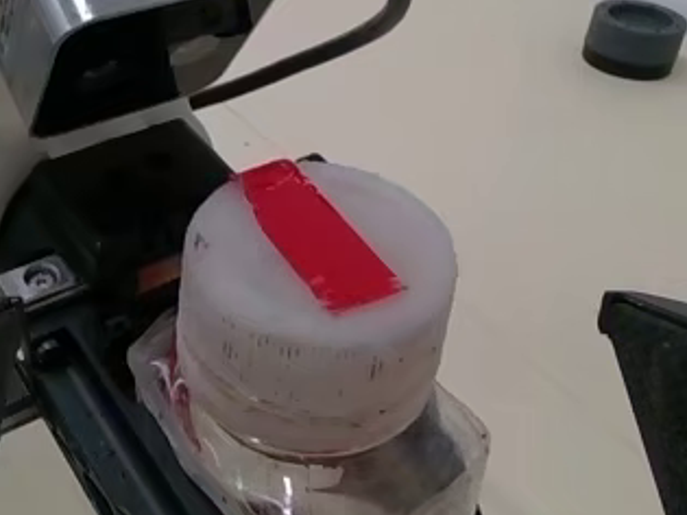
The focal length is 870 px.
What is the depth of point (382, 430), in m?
0.12
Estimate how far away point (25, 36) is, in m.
0.13
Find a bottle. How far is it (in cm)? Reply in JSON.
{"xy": [295, 400], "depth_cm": 11.7}
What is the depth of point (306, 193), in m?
0.14
